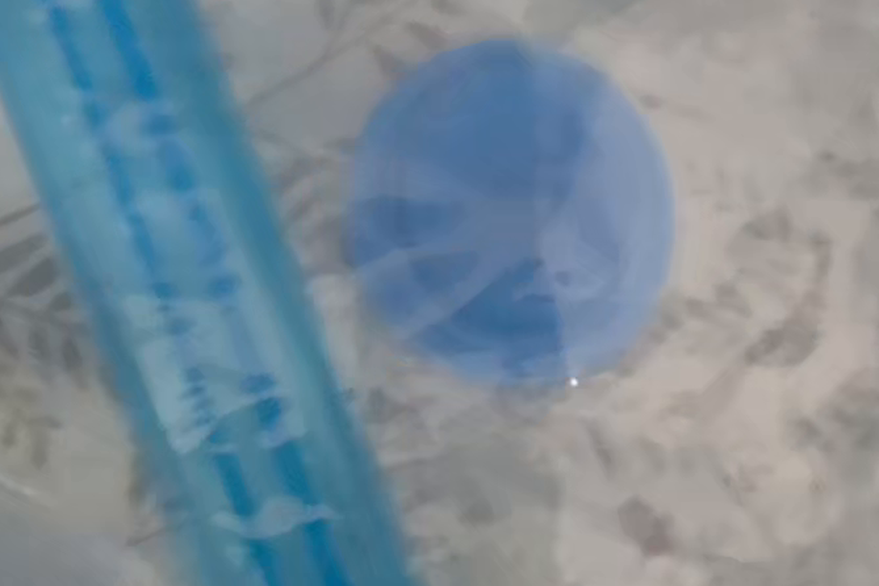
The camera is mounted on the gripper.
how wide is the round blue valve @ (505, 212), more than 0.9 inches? Yes
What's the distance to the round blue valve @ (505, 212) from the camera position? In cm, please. About 15.1 centimeters.
